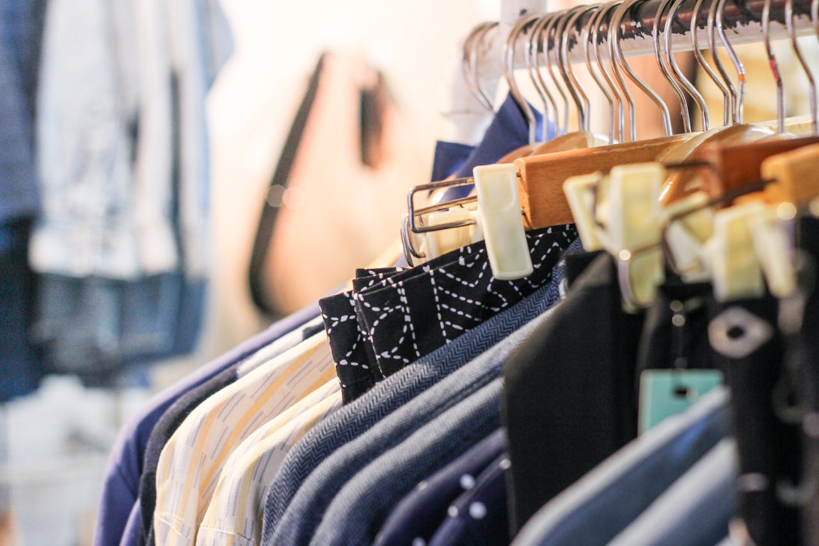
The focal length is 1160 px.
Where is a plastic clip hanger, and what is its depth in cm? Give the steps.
Location: (502, 221)
Endpoints: (491, 165), (514, 278)
Size in the image = sqrt((514 - 491)^2 + (278 - 165)^2) = 115 px
Actual size ≈ 5.7 cm
Depth = focal length * actual size / size in the image = 1160 * 5.7 / 115 = 57.5 cm
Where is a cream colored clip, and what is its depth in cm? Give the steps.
Location: (635, 230)
Endpoints: (634, 164), (639, 306)
Size in the image = sqrt((639 - 634)^2 + (306 - 164)^2) = 142 px
Actual size ≈ 5.8 cm
Depth = focal length * actual size / size in the image = 1160 * 5.8 / 142 = 47.4 cm
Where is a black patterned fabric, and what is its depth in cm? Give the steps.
Location: (449, 298)
Endpoints: (365, 335), (576, 236)
Size in the image = sqrt((576 - 365)^2 + (335 - 236)^2) = 233 px
Actual size ≈ 12.0 cm
Depth = focal length * actual size / size in the image = 1160 * 12.0 / 233 = 59.7 cm
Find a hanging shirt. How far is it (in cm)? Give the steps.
Location: (391, 401)
Endpoints: (265, 509), (550, 285)
Size in the image = sqrt((550 - 265)^2 + (509 - 285)^2) = 362 px
Actual size ≈ 18.0 cm
Depth = focal length * actual size / size in the image = 1160 * 18.0 / 362 = 57.7 cm
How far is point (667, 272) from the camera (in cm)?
48.0
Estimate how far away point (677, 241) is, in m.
0.47
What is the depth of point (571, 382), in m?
0.49
